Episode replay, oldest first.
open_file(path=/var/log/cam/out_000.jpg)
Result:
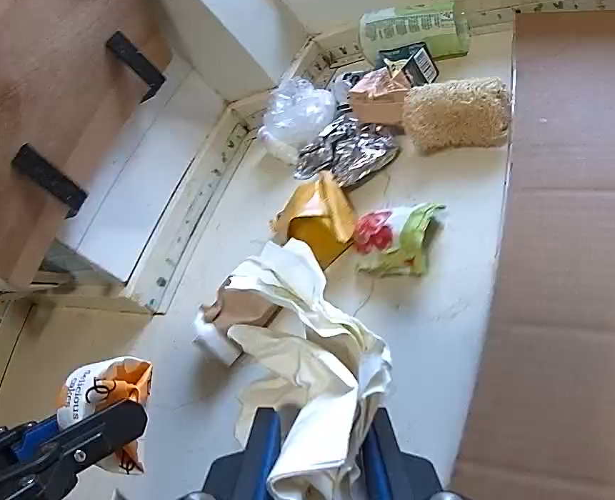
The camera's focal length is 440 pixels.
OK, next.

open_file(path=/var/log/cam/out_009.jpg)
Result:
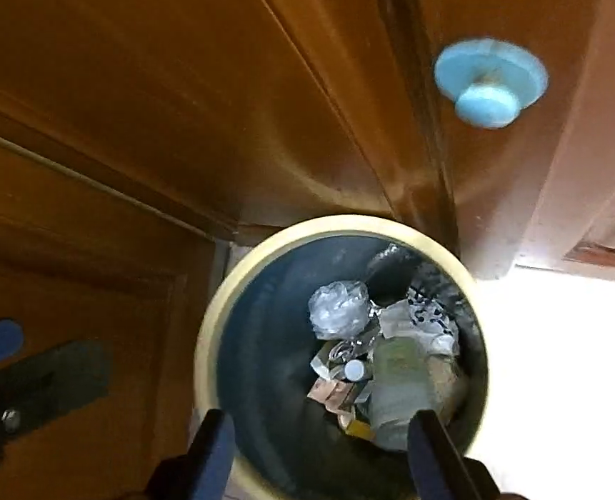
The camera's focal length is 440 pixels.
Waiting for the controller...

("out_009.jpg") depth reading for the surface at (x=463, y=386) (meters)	0.421
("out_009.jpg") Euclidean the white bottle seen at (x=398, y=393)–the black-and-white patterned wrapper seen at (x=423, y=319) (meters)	0.096
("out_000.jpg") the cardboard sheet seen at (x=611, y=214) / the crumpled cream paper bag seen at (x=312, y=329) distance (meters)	0.213
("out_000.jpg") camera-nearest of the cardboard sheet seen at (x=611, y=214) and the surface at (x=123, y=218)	cardboard sheet seen at (x=611, y=214)
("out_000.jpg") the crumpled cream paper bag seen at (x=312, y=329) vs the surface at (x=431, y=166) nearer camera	crumpled cream paper bag seen at (x=312, y=329)
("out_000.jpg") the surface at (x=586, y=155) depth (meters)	0.249
